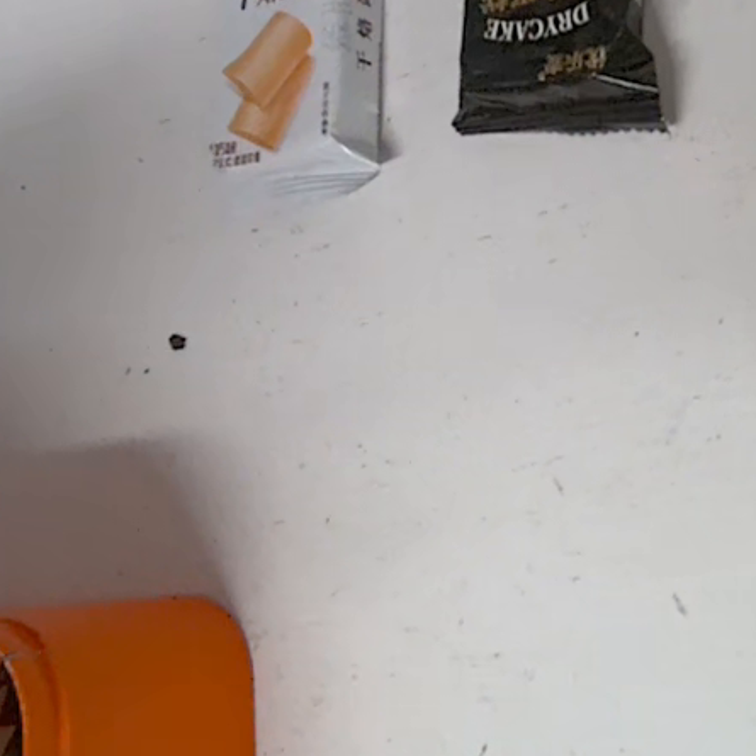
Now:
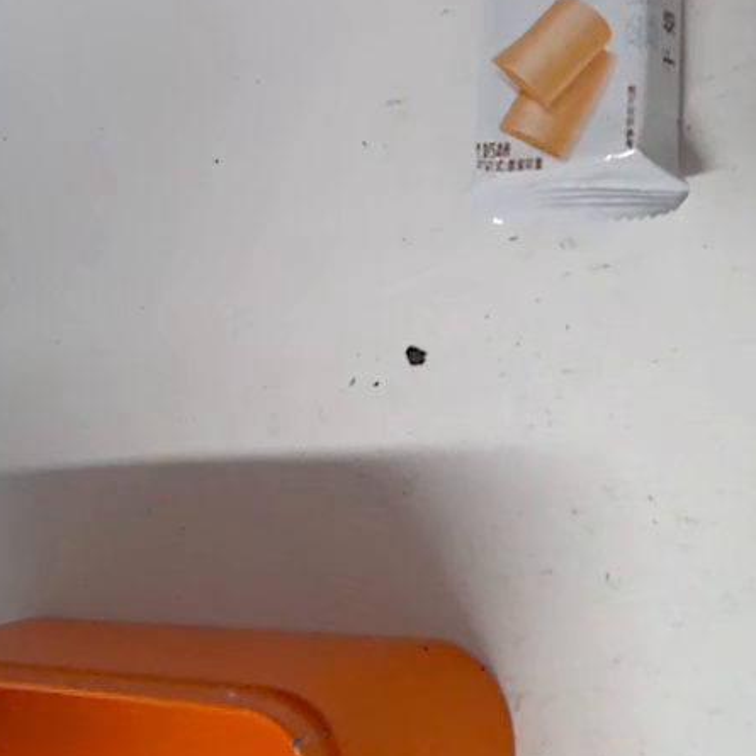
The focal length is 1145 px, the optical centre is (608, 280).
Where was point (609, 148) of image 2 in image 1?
[310, 138]
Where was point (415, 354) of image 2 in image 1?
[177, 340]
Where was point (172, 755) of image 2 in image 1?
out of view
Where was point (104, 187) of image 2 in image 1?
out of view
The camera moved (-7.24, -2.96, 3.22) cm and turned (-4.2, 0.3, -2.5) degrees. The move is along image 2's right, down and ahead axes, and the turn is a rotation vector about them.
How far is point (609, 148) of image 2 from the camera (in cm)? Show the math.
In image 1: (310, 138)
Lens distortion: small, but non-square pixels can throw off triangulation
Estimated depth ≈ 24.1 cm
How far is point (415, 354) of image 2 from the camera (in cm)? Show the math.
In image 1: (177, 340)
Lens distortion: small
With the camera's turn undone = (177, 340) rotated by (4.2, -0.3, 2.5) degrees = (170, 237)
Shift in x = 170 − 415 = -245 px
Pixels from centre = 170 − 608 = -438 px
Depth = (focal length × move right − pixels from centre × move ahead) ÷ shift = (1145 × (-7.24) − (-438) × 3.22) ÷ (-245) = (-8289.8 − (-1410.36)) ÷ (-245) = -6879.44 ÷ (-245) = 28.1 cm
